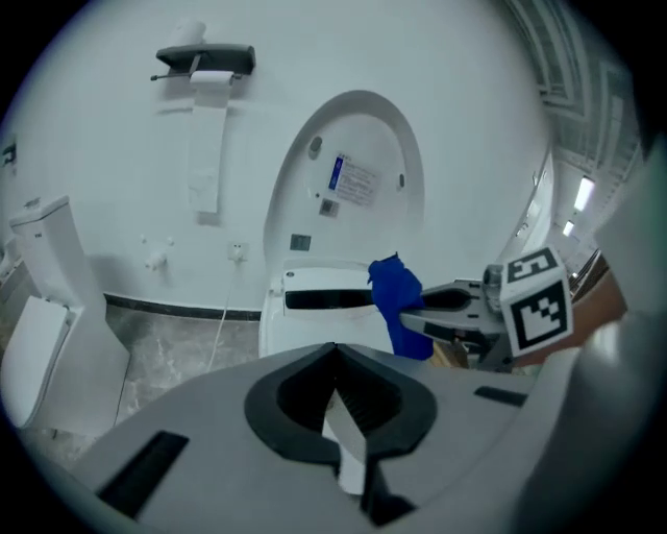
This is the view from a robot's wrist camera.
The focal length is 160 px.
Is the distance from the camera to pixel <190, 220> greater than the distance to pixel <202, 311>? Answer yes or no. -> no
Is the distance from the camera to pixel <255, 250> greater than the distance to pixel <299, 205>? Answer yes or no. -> yes
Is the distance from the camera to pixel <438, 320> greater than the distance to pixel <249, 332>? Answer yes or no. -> no
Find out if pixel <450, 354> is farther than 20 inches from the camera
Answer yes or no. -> yes
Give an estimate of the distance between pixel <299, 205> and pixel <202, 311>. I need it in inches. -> Just about 30.6 inches.
